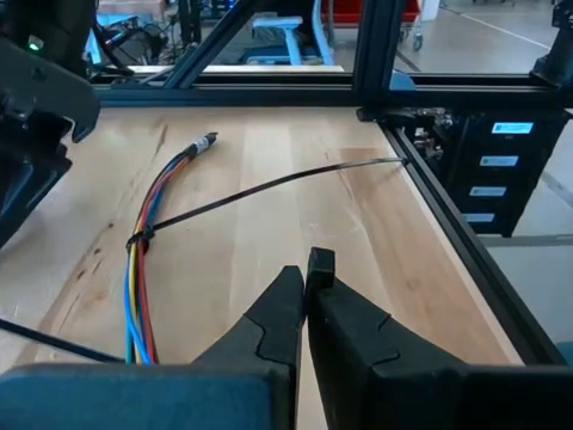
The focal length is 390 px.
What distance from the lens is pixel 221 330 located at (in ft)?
0.632

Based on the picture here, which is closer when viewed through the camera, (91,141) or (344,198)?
(344,198)

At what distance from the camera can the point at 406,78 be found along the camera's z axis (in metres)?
0.445

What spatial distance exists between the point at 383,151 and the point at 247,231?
0.172m

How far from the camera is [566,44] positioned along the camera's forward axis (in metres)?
0.461

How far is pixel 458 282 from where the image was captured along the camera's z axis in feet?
0.745

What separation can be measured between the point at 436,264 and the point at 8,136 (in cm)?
23.7

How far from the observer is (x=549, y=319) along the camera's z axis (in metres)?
1.325

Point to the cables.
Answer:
(140, 287)

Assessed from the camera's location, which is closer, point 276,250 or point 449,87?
point 276,250

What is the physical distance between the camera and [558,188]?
2.067 m

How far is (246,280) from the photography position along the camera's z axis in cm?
22.2

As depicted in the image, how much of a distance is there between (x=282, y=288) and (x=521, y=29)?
15.899 feet

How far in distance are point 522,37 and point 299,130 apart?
440.8cm

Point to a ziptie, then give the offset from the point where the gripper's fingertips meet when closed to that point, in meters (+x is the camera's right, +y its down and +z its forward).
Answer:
[271,185], offset (-0.016, -0.043, 0.199)

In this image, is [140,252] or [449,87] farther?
[449,87]

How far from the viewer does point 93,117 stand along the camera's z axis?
166 mm

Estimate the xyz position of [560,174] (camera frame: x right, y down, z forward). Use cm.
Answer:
(149.1, -21.8, 218.1)

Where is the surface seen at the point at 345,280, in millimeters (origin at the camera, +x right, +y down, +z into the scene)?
(34, 38, 225)
